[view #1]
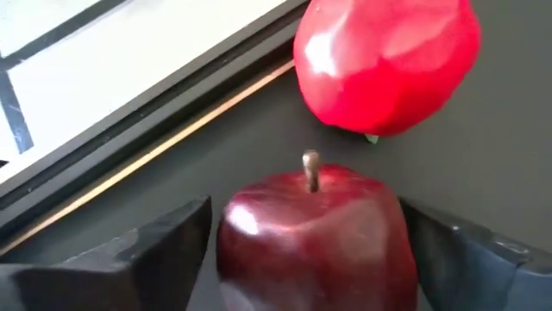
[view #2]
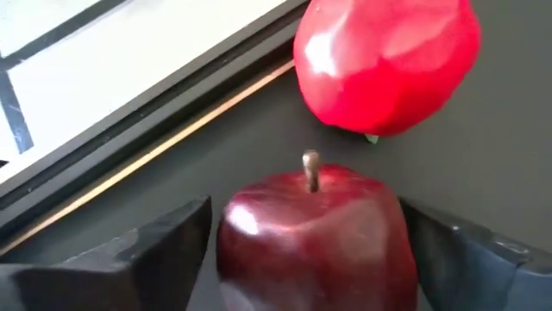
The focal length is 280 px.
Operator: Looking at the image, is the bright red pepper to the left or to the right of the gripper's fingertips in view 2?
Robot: Right.
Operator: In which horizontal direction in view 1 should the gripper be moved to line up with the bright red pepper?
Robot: Right.
